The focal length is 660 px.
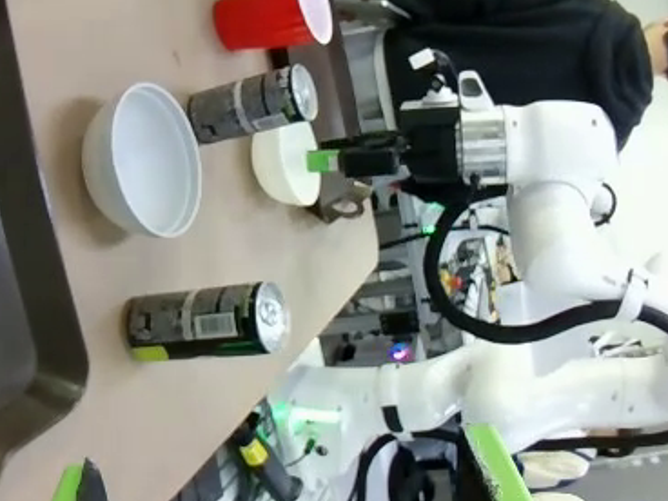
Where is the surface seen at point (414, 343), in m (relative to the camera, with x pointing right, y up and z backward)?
(0.356, -0.406, -2.843)

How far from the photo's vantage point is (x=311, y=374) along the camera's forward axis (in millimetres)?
1086

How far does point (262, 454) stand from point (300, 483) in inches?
5.54

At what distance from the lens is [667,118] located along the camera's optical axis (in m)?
4.513

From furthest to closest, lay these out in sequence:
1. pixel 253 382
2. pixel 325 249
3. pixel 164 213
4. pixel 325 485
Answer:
pixel 325 485, pixel 325 249, pixel 253 382, pixel 164 213

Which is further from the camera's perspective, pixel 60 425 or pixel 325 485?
pixel 325 485

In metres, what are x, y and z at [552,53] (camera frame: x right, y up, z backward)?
(0.416, 0.358, -1.150)

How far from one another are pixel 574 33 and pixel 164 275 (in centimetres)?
94.7

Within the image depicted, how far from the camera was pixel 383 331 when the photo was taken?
113.01 inches

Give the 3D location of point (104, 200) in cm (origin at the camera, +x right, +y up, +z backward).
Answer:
(-15.4, 3.3, -42.4)

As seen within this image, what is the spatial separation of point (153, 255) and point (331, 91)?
0.508 meters

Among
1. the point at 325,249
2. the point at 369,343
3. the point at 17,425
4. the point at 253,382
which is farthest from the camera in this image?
the point at 369,343

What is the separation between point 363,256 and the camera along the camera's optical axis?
1.050 m

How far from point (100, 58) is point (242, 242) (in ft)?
0.815

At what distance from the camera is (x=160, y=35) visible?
0.560 m

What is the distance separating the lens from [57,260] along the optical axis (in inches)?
14.68

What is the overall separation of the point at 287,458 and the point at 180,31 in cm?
71.8

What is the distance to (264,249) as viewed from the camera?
27.59 inches

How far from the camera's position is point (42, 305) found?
0.378 m

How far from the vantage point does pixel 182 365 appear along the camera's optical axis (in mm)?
535

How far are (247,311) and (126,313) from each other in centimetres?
10.4

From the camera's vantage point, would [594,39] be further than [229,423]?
Yes

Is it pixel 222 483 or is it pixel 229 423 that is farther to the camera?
pixel 222 483
